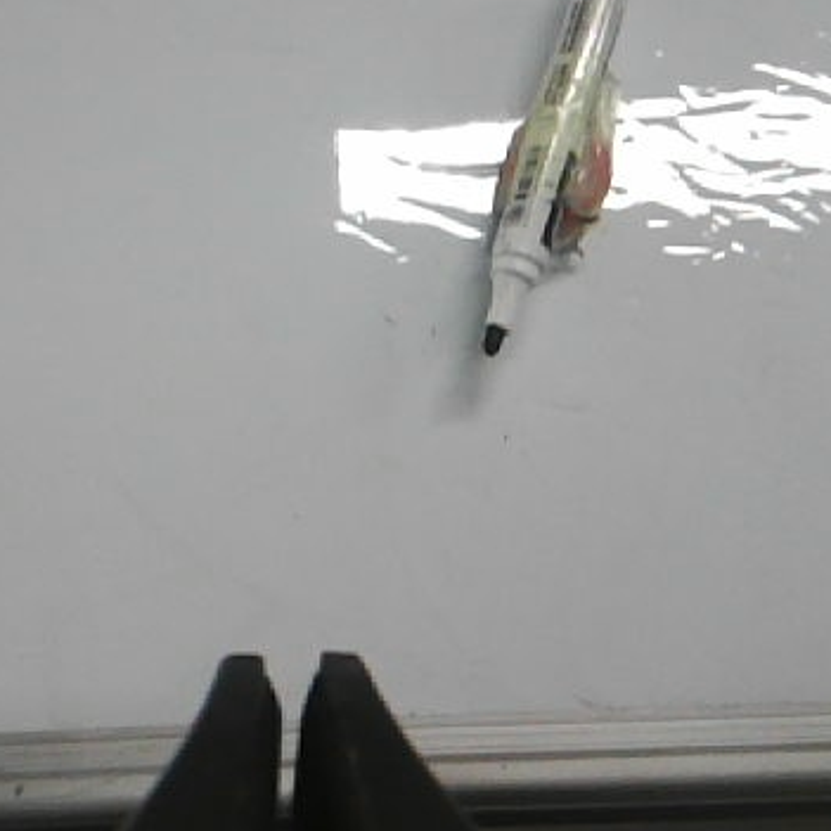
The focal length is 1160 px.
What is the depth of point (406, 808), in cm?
8.4
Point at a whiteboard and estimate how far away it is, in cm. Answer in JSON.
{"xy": [8, 247], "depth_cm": 32.6}
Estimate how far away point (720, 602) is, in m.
0.296
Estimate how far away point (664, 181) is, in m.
0.330
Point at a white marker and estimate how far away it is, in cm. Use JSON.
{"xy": [555, 181], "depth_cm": 30.5}
